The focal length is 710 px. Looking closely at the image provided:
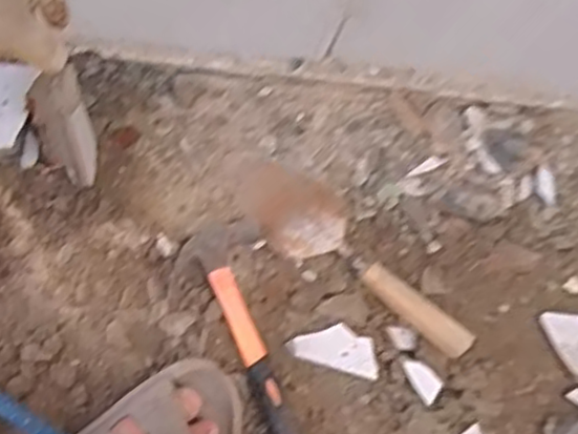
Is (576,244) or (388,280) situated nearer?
(388,280)

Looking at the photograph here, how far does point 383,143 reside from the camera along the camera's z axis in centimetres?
86.3

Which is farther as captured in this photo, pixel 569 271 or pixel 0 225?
pixel 569 271

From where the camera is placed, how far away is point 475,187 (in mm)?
863

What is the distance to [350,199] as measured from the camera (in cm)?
84.4

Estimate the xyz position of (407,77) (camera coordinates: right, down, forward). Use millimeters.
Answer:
(127, -161, 887)

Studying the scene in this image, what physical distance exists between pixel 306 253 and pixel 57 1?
0.370 m

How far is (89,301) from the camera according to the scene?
2.351ft

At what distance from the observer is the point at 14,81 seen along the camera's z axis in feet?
2.446

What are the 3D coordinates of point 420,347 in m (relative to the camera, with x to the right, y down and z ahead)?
(0.125, 0.133, 0.780)

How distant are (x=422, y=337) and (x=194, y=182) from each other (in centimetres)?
28.7

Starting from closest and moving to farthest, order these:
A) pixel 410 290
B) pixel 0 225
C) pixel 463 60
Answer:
1. pixel 0 225
2. pixel 410 290
3. pixel 463 60

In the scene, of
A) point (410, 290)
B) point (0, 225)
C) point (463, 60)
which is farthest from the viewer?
point (463, 60)

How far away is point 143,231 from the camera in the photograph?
30.16 inches

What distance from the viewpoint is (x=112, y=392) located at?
696mm

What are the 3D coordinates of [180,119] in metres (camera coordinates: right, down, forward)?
(-0.126, -0.114, 0.823)

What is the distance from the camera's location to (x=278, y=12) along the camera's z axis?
797mm

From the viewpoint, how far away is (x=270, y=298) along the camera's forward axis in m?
0.769

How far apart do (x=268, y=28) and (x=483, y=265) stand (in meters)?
0.347

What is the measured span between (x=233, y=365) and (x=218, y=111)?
0.300 m

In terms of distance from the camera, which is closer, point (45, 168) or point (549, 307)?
point (45, 168)

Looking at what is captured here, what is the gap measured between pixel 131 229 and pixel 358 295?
0.818ft
